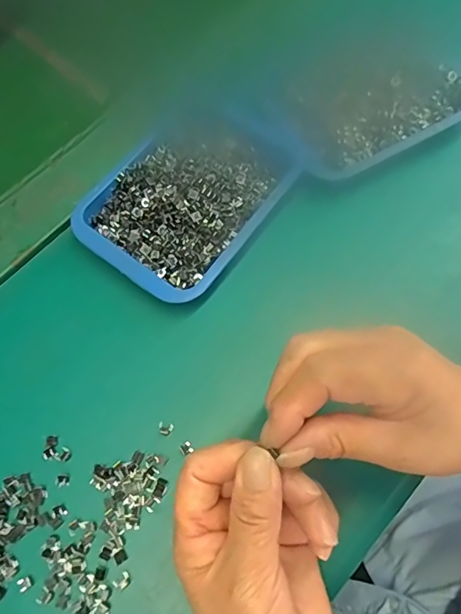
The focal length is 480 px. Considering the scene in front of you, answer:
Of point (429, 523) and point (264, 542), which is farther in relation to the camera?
point (429, 523)

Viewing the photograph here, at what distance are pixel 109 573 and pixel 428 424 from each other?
0.662 feet

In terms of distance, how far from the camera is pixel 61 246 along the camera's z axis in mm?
369

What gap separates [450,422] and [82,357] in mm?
250

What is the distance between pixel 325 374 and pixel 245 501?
0.215 feet

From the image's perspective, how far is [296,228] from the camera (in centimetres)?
34.8

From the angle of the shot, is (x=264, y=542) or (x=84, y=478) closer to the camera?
(x=264, y=542)

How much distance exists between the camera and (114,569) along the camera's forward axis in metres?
0.280

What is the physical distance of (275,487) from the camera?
20.9 centimetres

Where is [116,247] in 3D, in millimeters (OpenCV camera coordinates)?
(-80, -42, 337)

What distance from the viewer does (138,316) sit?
1.220 ft

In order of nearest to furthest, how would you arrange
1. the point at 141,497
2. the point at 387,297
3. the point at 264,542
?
1. the point at 264,542
2. the point at 141,497
3. the point at 387,297

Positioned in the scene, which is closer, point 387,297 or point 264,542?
point 264,542

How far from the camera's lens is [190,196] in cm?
34.3

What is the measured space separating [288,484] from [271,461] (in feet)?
0.062

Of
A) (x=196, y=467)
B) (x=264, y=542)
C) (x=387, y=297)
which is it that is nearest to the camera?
(x=264, y=542)

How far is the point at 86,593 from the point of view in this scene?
276mm

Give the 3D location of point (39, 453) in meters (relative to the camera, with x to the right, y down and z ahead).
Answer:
(-0.122, 0.094, 0.306)

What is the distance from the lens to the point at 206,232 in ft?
1.120

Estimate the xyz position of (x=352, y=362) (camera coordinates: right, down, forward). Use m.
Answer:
(0.051, 0.023, 0.201)

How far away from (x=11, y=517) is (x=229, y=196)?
0.831ft

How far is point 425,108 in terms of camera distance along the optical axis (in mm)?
361

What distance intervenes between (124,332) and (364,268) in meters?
0.186
